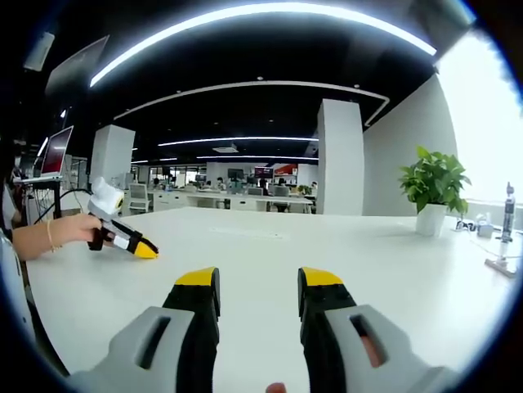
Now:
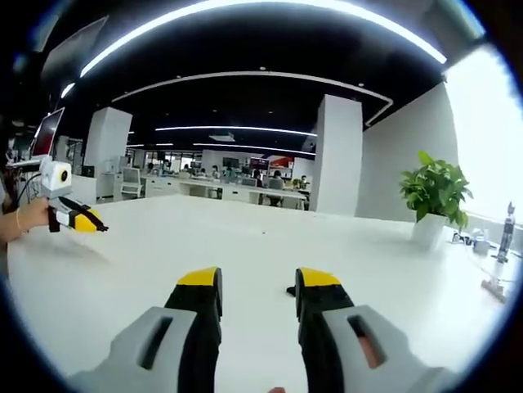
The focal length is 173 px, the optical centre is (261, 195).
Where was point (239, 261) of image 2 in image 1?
[257, 259]
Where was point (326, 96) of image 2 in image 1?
[324, 100]
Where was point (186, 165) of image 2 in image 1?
[191, 179]
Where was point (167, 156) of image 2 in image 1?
[171, 171]
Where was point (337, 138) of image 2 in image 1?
[339, 141]
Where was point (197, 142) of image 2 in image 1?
[200, 155]
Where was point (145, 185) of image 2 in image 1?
[153, 200]
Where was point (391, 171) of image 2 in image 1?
[393, 169]
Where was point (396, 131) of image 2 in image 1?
[395, 128]
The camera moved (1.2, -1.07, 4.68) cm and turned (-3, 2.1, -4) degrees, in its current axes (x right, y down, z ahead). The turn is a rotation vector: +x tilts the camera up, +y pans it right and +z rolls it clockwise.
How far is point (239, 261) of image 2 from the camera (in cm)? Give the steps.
In image 1: (257, 259)
Lens distortion: small
With the camera's turn undone = (257, 259) rotated by (3, -2.1, 4) degrees = (247, 248)
Disparity in y = 248 - 261 = -13 px
Pixels from centre = 248 - 195 = 53 px
Depth = (focal length * move down - pixels from centre * move ahead) / disparity = (173 * (-1.07) - 53 * 4.68) / (-13) = (-185.11 - 248.04) / (-13) = -433.15 / (-13) = 33.3 cm
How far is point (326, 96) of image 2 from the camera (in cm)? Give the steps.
In image 1: (324, 100)
Lens distortion: too large to triangulate
Depth ~ 286.2 cm
